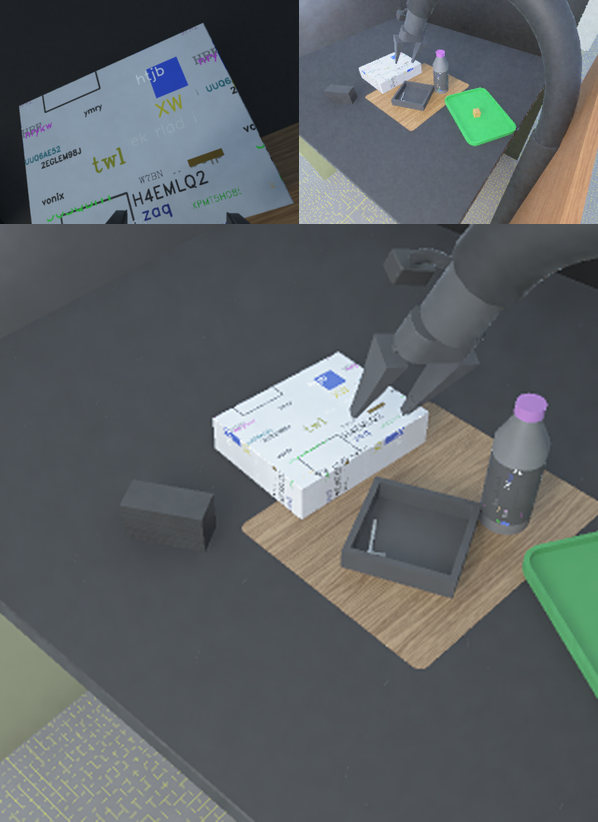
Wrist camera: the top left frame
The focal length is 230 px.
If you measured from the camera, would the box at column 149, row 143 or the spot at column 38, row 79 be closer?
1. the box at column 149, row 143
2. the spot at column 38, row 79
1

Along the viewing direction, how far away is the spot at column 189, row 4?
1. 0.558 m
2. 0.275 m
2

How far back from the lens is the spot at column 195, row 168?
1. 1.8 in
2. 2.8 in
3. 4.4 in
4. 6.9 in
4

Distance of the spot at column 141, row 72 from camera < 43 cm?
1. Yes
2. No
1

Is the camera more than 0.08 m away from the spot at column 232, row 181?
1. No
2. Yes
2

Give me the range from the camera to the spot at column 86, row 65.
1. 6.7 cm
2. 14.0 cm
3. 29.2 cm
3

